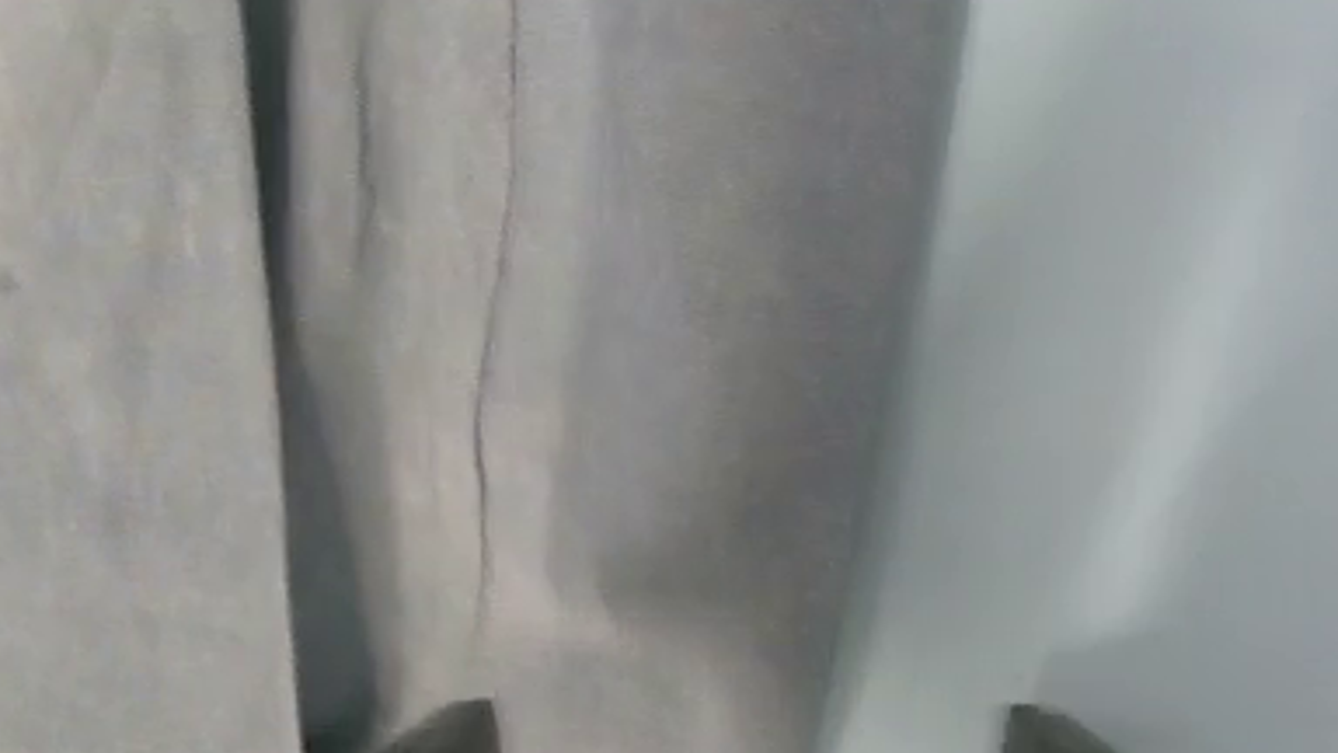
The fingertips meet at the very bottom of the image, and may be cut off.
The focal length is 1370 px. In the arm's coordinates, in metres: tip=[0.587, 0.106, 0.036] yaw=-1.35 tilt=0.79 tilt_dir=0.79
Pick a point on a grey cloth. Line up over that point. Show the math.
Grey cloth: at (283, 210)
Spot straight below the gripper: (836, 650)
Offset right in the image ≈ -0.070 m
Offset up in the image ≈ 0.053 m
Image right, in the arm's axes = (cos(yaw), sin(yaw)) = (cos(-1.35), sin(-1.35)) = (0.219, -0.976)
Image up, in the arm's axes = (-sin(yaw), cos(yaw)) = (0.976, 0.219)
Move = offset right × image right + offset up × image up = -0.070 × (0.219, -0.976) + 0.053 × (0.976, 0.219) = (0.036, 0.080) m
Target = tip + move = (0.587, 0.106) + (0.036, 0.080) = (0.623, 0.186) m
Length of the move = √(0.036² + 0.080²) = 0.088 m
Lined up to begin with (within 0.02 m)? 0.088 ≥ 0.02, so no
